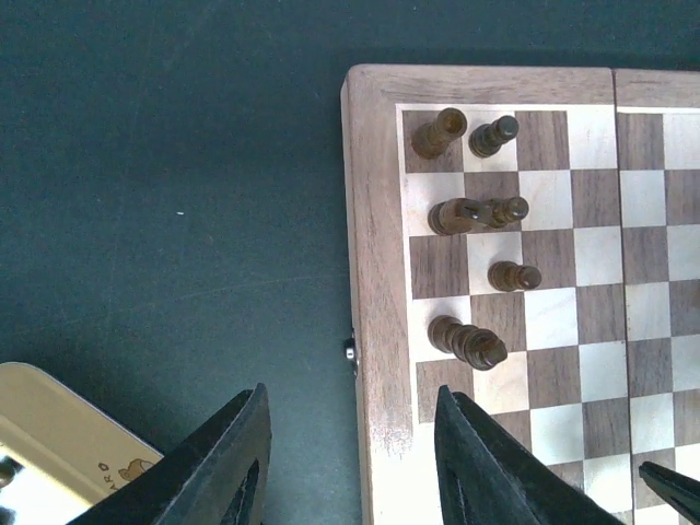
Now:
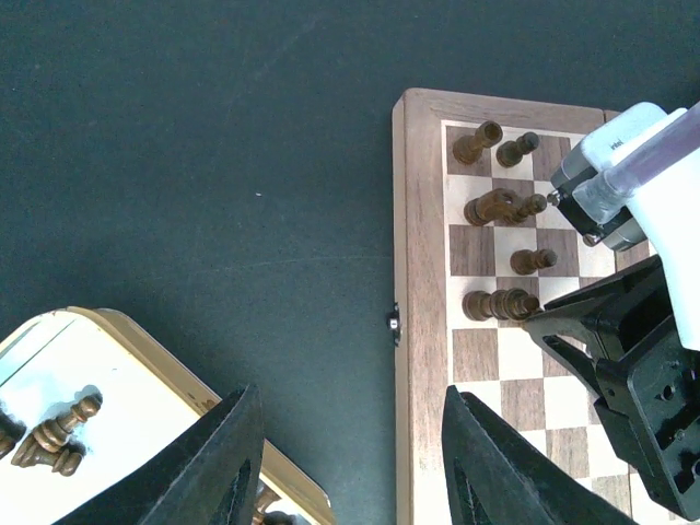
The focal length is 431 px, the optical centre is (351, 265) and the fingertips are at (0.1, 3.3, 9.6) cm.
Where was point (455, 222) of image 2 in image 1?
[417, 233]
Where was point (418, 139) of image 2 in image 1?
[367, 132]
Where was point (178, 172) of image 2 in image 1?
[82, 195]
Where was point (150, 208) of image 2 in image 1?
[52, 241]
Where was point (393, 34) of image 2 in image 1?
out of view
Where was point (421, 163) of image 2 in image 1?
[371, 163]
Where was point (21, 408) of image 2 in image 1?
out of view
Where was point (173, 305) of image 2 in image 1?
[90, 352]
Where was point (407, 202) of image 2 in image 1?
[356, 213]
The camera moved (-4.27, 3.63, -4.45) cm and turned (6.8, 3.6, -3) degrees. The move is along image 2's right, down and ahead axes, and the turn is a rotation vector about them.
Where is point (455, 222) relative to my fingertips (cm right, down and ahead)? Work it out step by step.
Same point in image 1: (417, 233)
Lens distortion: small
Without the rotation = (417, 233) rotated by (-6.8, -3.6, 3) degrees = (390, 287)
Parallax in x = 390 − 455 = -65 px
Pixels from centre = 390 − 351 = 39 px
Depth = (focal length × move right − pixels from centre × move ahead) / parallax = (431 × (-4.27) − 39 × (-4.45)) / (-65) = (-1840.37 − (-173.55)) / (-65) = -1666.82 / (-65) = 25.6 cm
Right of the camera = (x − centre x) × depth / focal length = (455 − 351) × 25.6 / 431 = 6.2 cm
Down from the camera = (y − centre y) × depth / focal length = (222 − 265) × 25.6 / 431 = -2.6 cm
From the fingertips = (right, down, depth) − fingertips = (6.2, -2.6, 25.6) − (0.1, 3.3, 9.6) = (6.1, -5.9, 16.0) cm
Would closing now pinch that exact spot? no
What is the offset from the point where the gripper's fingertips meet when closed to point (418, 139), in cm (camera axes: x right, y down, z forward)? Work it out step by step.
Same point in image 1: (367, 132)
Lens distortion: small
Without the rotation = (367, 132) rotated by (-6.8, -3.6, 3) degrees = (345, 187)
Parallax in x = 345 − 418 = -73 px
Pixels from centre = 345 − 351 = -6 px
Depth = (focal length × move right − pixels from centre × move ahead) / parallax = (431 × (-4.27) − (-6) × (-4.45)) / (-73) = (-1840.37 − 26.7) / (-73) = -1867.07 / (-73) = 25.6 cm
Right of the camera = (x − centre x) × depth / focal length = (418 − 351) × 25.6 / 431 = 4.0 cm
Down from the camera = (y − centre y) × depth / focal length = (139 − 265) × 25.6 / 431 = -7.5 cm
From the fingertips = (right, down, depth) − fingertips = (4.0, -7.5, 25.6) − (0.1, 3.3, 9.6) = (3.9, -10.8, 16.0) cm
Would closing now pinch that exact spot? no
